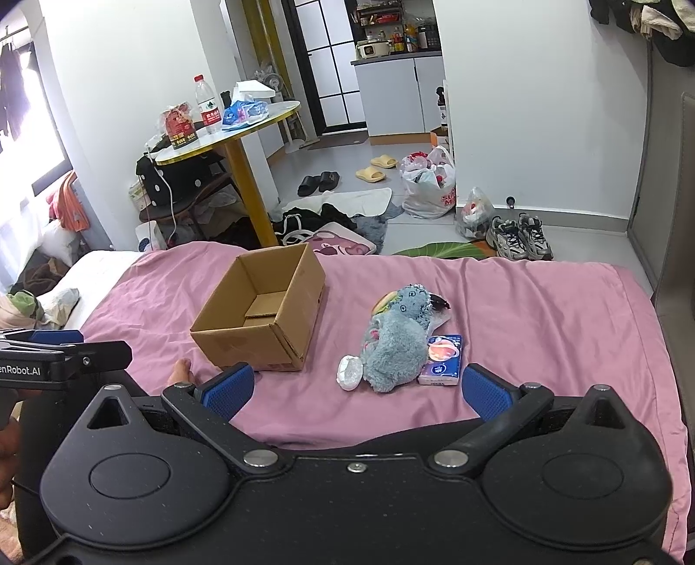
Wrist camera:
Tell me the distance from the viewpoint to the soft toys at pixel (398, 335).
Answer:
38 cm
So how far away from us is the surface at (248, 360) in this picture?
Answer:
45 cm
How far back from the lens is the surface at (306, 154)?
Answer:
281 cm
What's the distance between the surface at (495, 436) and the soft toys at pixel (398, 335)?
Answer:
32 cm
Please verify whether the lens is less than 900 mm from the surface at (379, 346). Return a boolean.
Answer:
true
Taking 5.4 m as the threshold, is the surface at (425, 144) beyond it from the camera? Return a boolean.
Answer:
false
